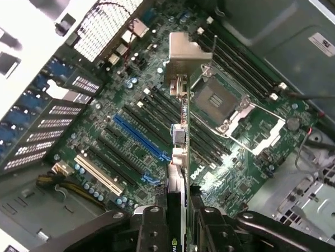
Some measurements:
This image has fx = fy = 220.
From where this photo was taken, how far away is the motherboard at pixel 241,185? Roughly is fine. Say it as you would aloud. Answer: Thirty-four centimetres
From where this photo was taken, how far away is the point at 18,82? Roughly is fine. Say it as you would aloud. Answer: Eighteen centimetres
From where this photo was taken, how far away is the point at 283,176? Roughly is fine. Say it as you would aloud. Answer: Thirty-five centimetres
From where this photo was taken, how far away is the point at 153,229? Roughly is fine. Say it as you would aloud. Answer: Nine centimetres
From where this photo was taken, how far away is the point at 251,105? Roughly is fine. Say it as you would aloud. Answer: Thirty-two centimetres
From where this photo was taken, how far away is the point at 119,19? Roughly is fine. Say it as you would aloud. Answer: Twenty-seven centimetres
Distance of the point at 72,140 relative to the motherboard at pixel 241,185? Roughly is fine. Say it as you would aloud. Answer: Twenty-seven centimetres
